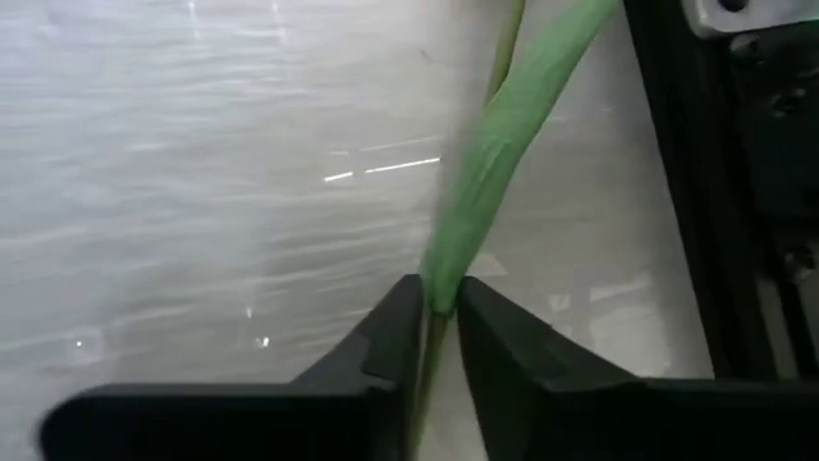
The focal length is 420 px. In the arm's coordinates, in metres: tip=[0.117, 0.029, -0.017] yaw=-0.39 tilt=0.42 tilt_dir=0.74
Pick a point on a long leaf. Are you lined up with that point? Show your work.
Long leaf: pixel (440, 297)
Spot straight below the gripper: (449, 298)
Gap right in the picture: about -0.005 m
Gap up in the picture: about 0.001 m
Picture right, in the arm's axes = (cos(yaw), sin(yaw)) = (cos(-0.39), sin(-0.39)) = (0.925, -0.380)
Picture up, in the arm's axes = (-sin(yaw), cos(yaw)) = (0.380, 0.925)
Move = gap right * picture right + gap up * picture up = -0.005 * (0.925, -0.380) + 0.001 * (0.380, 0.925) = (-0.004, 0.003) m
New position = tip + move = (0.117, 0.029) + (-0.004, 0.003) = (0.113, 0.032) m
Distance to move = sqrt((-0.004)^2 + 0.003^2) = 0.005 m
Lined up (within 0.02 m)? 0.005 < 0.02, so yes
